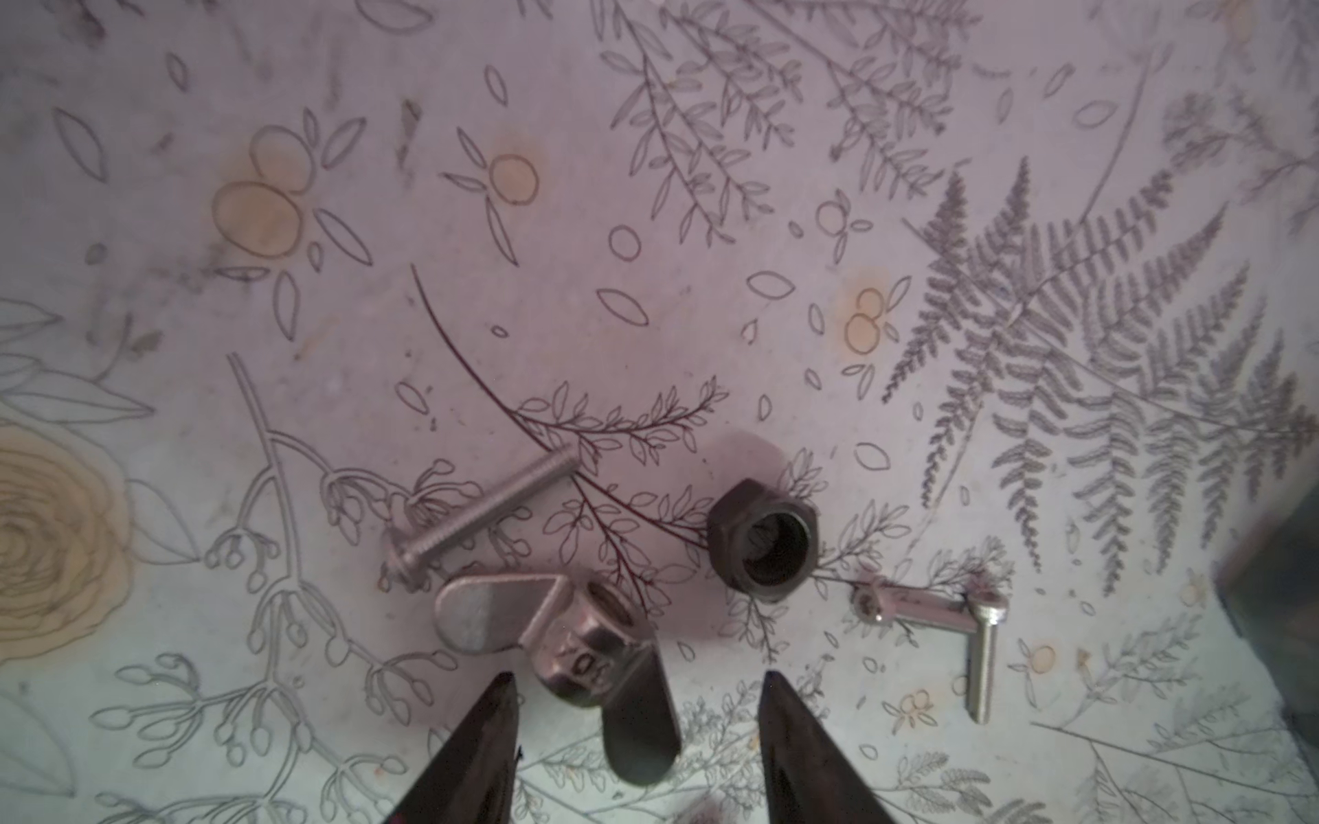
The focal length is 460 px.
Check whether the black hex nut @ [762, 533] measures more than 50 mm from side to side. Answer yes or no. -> No
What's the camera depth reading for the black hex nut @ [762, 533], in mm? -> Approx. 99 mm
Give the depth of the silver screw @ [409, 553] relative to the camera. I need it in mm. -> Approx. 91 mm
